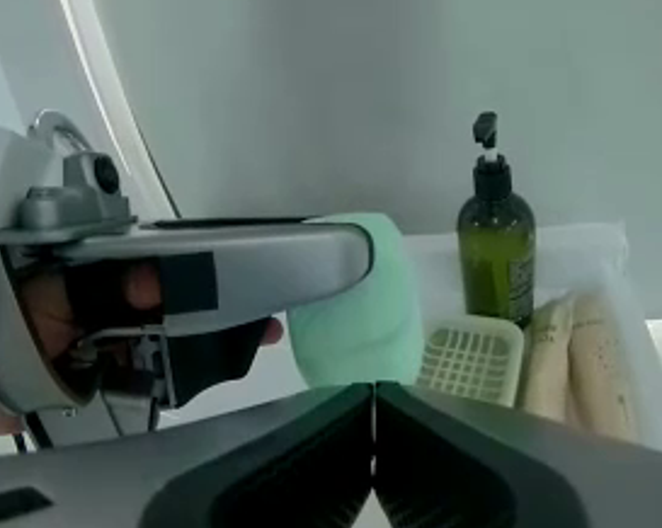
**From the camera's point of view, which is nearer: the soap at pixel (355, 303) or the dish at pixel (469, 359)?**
The soap.

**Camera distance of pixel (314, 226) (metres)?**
~0.131 metres.

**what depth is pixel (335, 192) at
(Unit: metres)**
~0.602 metres.

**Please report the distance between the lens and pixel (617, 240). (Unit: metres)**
~0.271 metres.

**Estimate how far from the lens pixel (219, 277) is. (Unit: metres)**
~0.116 metres.

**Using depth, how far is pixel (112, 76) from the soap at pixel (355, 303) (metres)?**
~0.737 metres.

